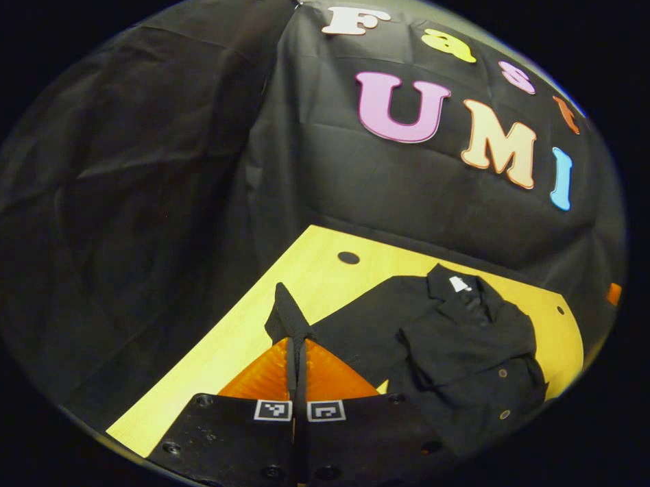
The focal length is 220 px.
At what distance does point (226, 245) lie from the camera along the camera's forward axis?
2.240ft

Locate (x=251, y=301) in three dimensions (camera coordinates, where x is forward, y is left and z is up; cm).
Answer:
(30.6, 11.0, -10.0)

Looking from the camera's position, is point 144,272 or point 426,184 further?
point 426,184

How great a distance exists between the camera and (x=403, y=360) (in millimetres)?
237

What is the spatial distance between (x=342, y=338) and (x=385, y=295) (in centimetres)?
13.5

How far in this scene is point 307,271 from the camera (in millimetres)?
405

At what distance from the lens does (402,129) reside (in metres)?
0.578

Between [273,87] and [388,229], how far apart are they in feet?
2.373

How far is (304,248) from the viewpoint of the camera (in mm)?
487

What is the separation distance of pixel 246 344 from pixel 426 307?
299 millimetres

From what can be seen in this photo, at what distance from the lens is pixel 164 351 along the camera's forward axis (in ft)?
1.217

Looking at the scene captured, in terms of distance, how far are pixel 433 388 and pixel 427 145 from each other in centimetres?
70.3

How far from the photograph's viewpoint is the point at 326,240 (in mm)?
542

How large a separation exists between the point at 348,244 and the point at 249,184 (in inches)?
17.24

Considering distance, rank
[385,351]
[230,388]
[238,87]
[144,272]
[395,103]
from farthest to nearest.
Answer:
[395,103]
[238,87]
[144,272]
[385,351]
[230,388]

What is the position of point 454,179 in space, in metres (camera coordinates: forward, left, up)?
(0.593, -0.429, 0.237)

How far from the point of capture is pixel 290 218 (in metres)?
0.814

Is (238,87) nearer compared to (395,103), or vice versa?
(238,87)

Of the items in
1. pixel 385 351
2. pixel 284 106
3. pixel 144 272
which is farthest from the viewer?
pixel 284 106

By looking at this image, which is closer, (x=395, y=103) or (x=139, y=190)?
(x=139, y=190)

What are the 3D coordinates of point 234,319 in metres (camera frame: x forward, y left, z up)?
(0.264, 0.123, -0.120)

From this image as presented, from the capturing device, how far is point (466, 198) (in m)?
0.606

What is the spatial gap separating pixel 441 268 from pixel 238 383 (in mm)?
516
